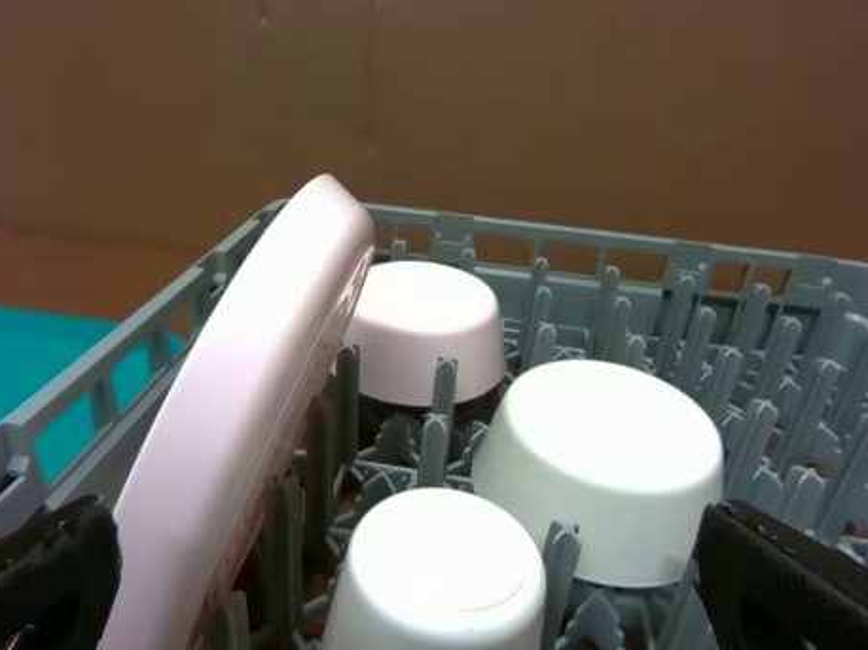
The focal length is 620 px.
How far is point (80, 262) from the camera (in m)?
0.619
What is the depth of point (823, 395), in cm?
34.5
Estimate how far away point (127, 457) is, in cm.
30.8
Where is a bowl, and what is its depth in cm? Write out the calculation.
Position in the image: (440, 590)
Edge pixels: (342, 569), (542, 569)
Size in the image = 542 - 342 = 200 px
Real size ~ 5.6 cm
Depth = focal length * real size / size in the image = 620 * 5.6 / 200 = 17.4 cm
